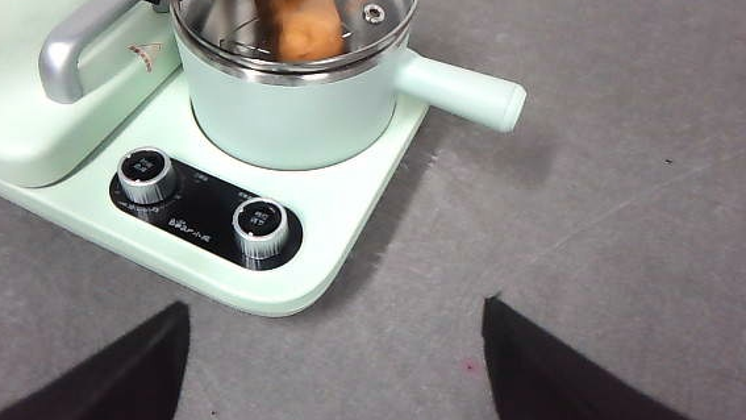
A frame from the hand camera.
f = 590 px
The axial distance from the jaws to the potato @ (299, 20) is 28 centimeters.
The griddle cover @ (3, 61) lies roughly 38 centimeters from the fingertips.
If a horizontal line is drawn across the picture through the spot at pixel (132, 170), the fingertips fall below it.
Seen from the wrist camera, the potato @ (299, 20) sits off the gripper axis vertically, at 3 centimeters up.
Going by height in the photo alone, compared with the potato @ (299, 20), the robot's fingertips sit lower.
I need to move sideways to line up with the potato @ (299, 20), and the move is 2 centimeters to the left.
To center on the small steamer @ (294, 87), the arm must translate left.
